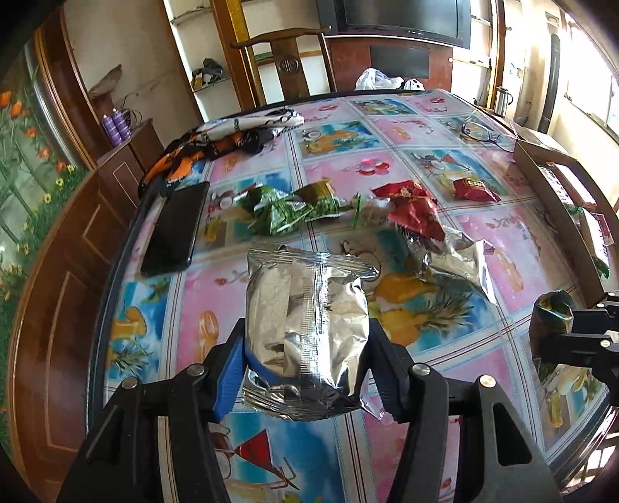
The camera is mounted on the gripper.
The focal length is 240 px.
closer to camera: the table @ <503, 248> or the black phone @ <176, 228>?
The table, by the look of it.
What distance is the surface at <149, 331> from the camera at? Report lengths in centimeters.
Depth: 19.7 cm.
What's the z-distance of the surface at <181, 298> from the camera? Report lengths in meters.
It's 0.218 m away.
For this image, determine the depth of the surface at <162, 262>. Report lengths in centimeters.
Approximately 24.0 cm.
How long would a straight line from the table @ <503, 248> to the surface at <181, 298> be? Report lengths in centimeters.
Roughly 34.7 cm in a straight line.
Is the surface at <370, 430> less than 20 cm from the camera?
Yes
